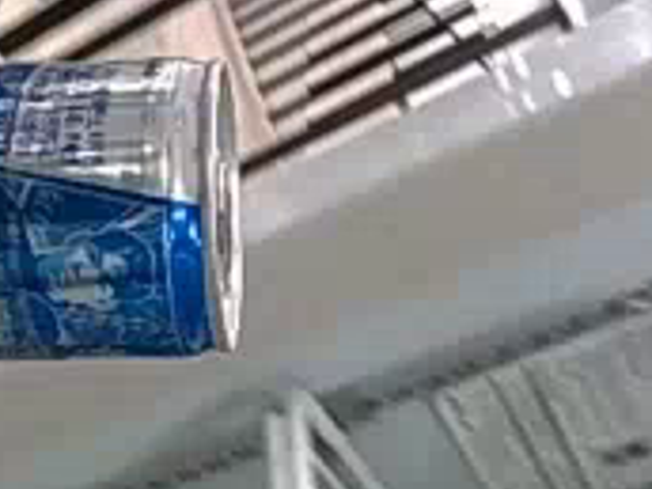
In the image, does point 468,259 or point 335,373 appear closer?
point 468,259

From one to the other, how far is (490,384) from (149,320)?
0.809ft

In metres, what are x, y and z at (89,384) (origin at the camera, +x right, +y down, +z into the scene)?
(-0.093, 0.055, 0.318)

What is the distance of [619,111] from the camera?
26.9cm

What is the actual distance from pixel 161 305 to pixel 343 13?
4.142 meters

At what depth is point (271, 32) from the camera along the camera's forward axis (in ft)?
13.648

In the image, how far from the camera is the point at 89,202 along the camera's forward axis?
117 mm

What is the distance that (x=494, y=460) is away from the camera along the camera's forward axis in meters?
0.371

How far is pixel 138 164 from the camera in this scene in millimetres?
123

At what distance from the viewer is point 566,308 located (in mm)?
318

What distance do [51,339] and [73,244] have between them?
0.048 feet

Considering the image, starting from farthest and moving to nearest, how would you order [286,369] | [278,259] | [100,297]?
[286,369]
[278,259]
[100,297]

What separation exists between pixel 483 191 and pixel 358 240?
45 millimetres

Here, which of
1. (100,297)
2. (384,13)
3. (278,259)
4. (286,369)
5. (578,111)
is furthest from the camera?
(384,13)

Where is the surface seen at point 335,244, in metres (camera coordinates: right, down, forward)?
(0.002, 0.000, 0.291)

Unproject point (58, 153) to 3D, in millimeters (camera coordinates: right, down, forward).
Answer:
(-41, -14, 123)

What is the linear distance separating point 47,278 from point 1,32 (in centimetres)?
138.0

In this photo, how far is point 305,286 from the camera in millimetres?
299

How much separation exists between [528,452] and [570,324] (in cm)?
7.7

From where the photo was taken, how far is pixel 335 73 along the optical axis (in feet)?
12.562

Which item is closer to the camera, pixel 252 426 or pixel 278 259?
pixel 278 259

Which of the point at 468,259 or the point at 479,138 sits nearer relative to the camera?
the point at 479,138

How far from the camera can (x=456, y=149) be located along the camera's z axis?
0.903ft
